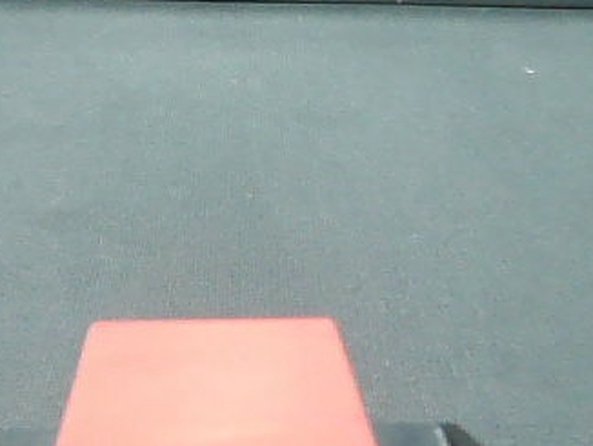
Tell me the distance between the camera and the spot at pixel (210, 24).
[1] 93 centimeters
[2] 247 centimeters
[3] 152 centimeters
Answer: 1
What's the range from the camera to the spot at pixel (128, 99)?
[1] 76 centimeters
[2] 118 centimeters
Answer: 1
What's the depth of the spot at pixel (304, 24) in this frame?
[1] 54 centimeters
[2] 90 centimeters
[3] 20 centimeters
[4] 33 centimeters
Answer: 2
Please tell me the depth of the spot at pixel (537, 355) as seen from the camera.
[1] 18 centimeters
[2] 49 centimeters
[3] 30 centimeters
Answer: 2
Find how much deeper the spot at pixel (459, 110) is than the spot at pixel (126, 443) in this image.
[1] 67 centimeters
[2] 43 centimeters
Answer: 1
depth of the spot at pixel (577, 414)
[1] 26 centimeters
[2] 45 centimeters
Answer: 2
How distant is the spot at pixel (304, 24) from the spot at pixel (577, 414)?
[1] 13 centimeters
[2] 55 centimeters
[3] 7 centimeters
[4] 27 centimeters
Answer: 2
